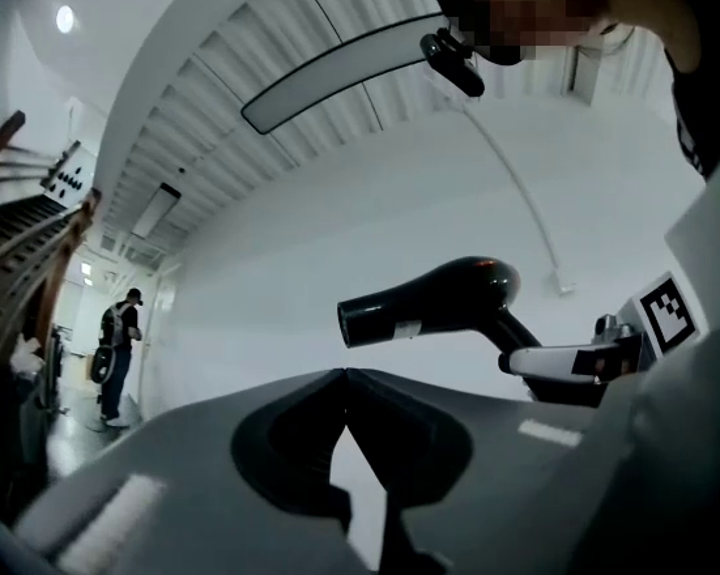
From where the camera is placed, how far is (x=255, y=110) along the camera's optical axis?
2.131ft

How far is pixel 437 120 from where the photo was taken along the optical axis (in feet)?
3.27

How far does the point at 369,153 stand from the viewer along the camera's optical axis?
3.616ft

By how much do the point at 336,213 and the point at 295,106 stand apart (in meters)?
0.58

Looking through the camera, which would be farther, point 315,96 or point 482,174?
point 482,174

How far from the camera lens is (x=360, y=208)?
993mm

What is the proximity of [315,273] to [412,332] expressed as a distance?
2.771 ft

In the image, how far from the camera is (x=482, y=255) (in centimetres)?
71.0

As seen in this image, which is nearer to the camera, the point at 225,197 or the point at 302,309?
the point at 302,309

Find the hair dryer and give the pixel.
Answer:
(442, 309)

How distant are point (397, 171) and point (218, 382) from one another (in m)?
1.66

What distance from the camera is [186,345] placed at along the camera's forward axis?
1263 millimetres

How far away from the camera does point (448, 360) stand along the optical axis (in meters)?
0.66

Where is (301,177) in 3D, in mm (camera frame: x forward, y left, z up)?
(1287, 429, 813)

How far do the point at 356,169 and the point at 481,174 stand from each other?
28.14 inches

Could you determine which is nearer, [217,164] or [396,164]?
[396,164]

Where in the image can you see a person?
(123, 345)

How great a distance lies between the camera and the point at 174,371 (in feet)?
4.09

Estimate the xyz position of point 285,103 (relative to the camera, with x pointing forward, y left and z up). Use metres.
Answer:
(0.651, 0.332, 0.837)
